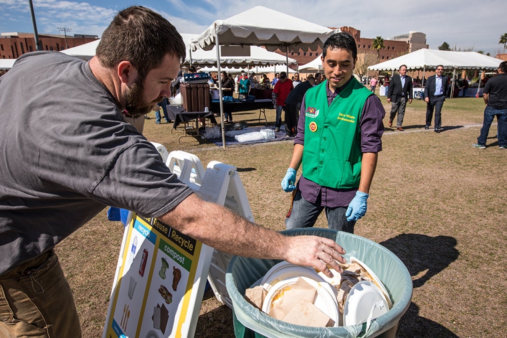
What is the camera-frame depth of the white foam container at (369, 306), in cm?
124.0
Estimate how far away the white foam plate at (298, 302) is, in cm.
128.5
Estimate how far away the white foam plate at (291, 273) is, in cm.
142.0
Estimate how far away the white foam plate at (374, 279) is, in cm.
142.9
